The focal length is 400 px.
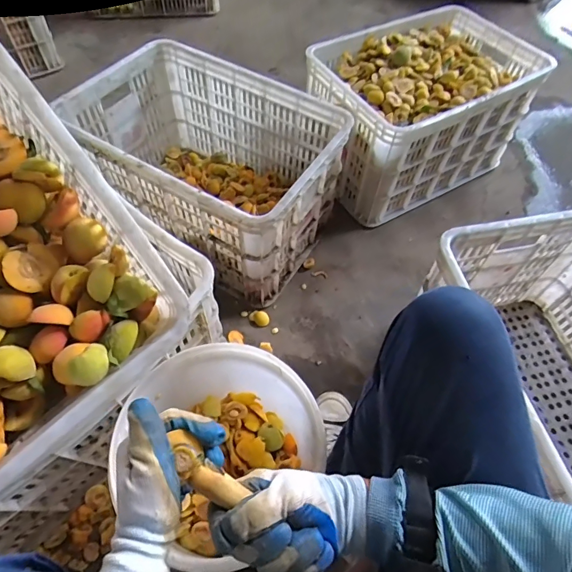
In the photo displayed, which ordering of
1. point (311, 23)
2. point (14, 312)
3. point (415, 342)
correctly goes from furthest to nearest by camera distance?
point (311, 23) > point (14, 312) > point (415, 342)

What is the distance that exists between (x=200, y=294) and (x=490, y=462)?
0.39m

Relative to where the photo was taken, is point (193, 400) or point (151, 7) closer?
point (193, 400)

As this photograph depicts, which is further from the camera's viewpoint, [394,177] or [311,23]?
[311,23]

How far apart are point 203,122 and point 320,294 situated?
538mm

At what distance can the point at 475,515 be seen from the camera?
315 millimetres

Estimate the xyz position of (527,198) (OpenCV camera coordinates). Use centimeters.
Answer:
(65.8, -23.9, 109.1)

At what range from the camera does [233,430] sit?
2.129 ft

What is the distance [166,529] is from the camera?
319 millimetres

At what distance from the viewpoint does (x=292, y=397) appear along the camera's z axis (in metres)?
0.59

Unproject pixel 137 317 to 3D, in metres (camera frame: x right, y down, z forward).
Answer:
(-0.176, 0.037, 0.477)

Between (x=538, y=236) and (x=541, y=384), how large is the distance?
1.044 feet

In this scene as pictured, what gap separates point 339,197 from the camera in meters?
1.01

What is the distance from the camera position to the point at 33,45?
1.25 meters

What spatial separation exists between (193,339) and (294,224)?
30.1 centimetres

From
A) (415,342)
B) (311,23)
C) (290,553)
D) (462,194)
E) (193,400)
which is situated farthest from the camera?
(311,23)

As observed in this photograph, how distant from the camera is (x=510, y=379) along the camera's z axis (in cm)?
38.5

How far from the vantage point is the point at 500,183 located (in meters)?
1.11

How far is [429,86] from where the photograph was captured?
34.71 inches

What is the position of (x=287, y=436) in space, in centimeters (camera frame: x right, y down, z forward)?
(0.3, 25.6, 68.5)

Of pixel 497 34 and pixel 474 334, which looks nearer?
pixel 474 334

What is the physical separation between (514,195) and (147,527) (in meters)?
1.14

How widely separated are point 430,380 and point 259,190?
2.222 feet
